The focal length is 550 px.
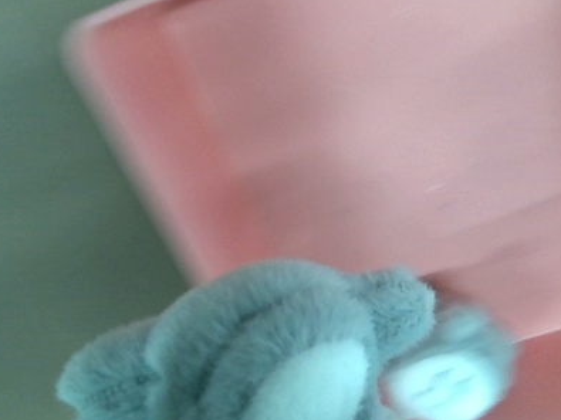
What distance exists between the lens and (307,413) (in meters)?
0.117

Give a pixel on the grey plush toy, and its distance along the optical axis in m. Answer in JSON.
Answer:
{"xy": [256, 362], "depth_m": 0.127}

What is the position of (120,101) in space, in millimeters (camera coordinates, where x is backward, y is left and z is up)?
(-229, 66, 45)

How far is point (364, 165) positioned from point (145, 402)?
0.215 m

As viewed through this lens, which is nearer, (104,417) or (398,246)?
(104,417)

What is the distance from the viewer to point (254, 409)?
0.119 meters

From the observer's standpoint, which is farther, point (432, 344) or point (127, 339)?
point (432, 344)

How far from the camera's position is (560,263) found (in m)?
0.358

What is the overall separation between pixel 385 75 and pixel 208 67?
0.320 ft

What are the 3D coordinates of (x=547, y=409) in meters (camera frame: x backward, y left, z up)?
(-0.345, -0.172, -0.129)

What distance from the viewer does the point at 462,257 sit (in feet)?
1.173

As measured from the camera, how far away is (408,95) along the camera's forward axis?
1.006ft

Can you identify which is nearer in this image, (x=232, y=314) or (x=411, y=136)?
(x=232, y=314)

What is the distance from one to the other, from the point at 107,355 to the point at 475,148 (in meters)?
0.247

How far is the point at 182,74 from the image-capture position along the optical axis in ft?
0.992

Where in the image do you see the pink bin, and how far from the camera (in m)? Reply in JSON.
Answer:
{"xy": [412, 126], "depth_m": 0.315}

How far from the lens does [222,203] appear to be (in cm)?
31.2

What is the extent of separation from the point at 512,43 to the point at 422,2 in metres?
0.055

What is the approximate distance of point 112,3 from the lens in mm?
287
